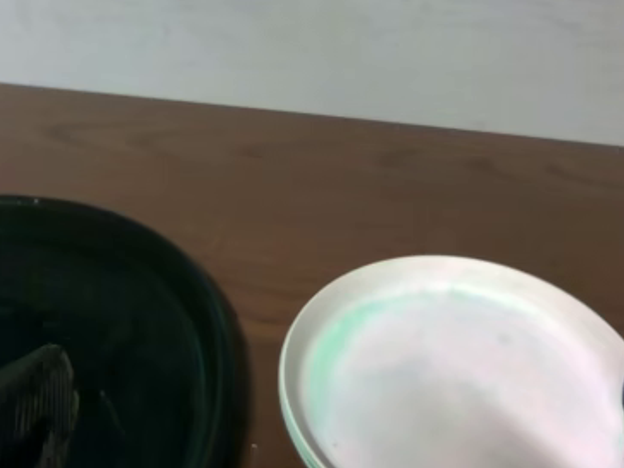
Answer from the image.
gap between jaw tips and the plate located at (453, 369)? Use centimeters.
23.4
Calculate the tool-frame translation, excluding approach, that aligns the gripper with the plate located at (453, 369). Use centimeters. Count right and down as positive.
(6.2, 15.0)
